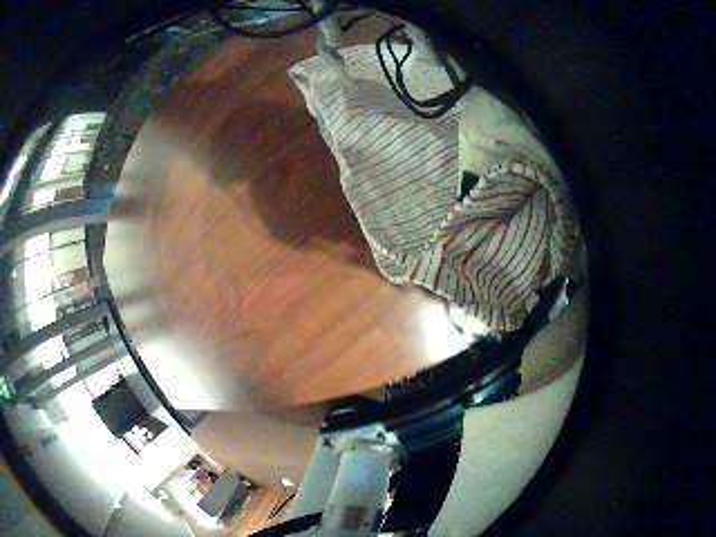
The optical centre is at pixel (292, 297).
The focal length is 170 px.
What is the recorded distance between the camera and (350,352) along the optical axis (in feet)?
0.448

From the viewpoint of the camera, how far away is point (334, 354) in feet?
0.469

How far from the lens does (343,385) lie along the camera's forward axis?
0.489 feet

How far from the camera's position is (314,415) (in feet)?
4.001

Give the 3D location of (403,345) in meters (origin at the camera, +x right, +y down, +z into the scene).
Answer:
(0.091, 0.039, 0.117)

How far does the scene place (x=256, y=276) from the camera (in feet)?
0.497

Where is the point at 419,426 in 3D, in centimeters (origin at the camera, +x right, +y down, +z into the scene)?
(20.5, 20.6, 17.9)

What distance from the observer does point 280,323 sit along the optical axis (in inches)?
6.13

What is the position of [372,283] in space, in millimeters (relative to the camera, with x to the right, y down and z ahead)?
(59, -11, 115)

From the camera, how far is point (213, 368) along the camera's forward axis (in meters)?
0.228

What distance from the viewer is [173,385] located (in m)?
0.351

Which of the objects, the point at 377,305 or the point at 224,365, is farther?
the point at 224,365

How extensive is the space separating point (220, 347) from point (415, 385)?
0.305 m

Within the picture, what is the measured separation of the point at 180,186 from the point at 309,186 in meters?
0.170

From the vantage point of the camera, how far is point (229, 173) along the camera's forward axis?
0.132 m

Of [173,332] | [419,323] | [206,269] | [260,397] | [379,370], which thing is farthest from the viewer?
[173,332]

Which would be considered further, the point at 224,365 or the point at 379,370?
the point at 224,365

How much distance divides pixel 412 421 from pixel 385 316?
22.3 cm

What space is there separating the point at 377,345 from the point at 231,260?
153 millimetres

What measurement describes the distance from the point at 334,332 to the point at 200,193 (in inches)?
7.81

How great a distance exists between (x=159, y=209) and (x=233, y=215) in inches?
6.05

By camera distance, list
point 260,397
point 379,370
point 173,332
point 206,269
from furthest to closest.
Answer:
1. point 173,332
2. point 260,397
3. point 206,269
4. point 379,370

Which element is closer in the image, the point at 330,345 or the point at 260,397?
the point at 330,345
